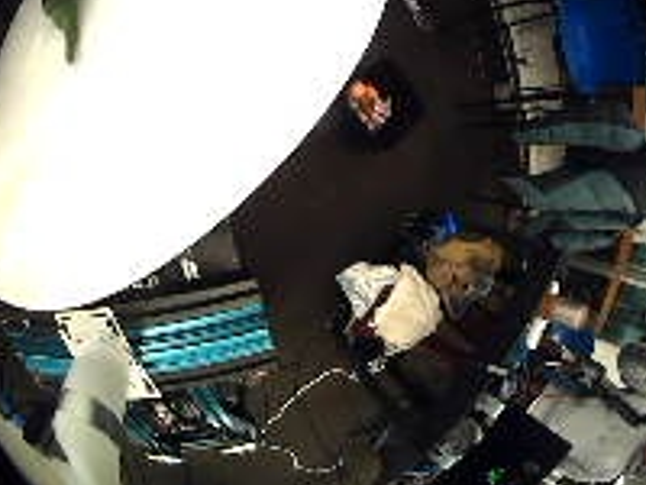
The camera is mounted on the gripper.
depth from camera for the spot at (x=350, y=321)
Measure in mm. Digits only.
1106
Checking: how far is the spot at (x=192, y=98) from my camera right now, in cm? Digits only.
21.2
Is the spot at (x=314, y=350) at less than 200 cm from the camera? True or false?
True.
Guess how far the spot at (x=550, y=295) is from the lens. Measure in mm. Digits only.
540
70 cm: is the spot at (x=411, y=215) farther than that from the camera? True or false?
True.
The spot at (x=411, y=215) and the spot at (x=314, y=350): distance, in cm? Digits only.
93.2
